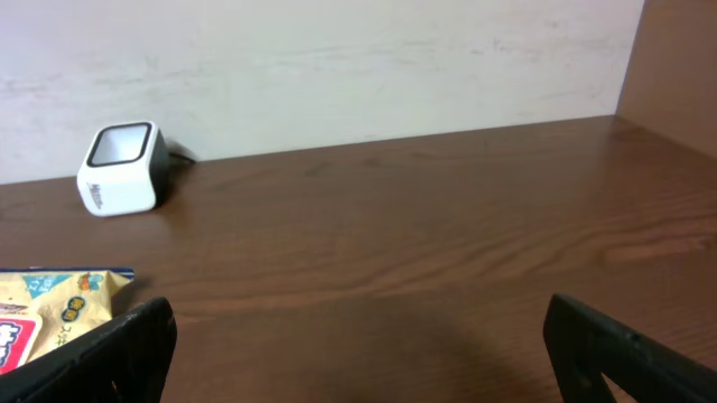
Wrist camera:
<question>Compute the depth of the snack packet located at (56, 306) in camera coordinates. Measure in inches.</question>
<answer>11.0 inches</answer>
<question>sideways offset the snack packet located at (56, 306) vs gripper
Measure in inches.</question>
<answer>left: 9.2 inches</answer>
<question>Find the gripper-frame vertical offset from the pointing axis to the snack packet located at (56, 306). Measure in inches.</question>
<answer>down: 4.7 inches</answer>
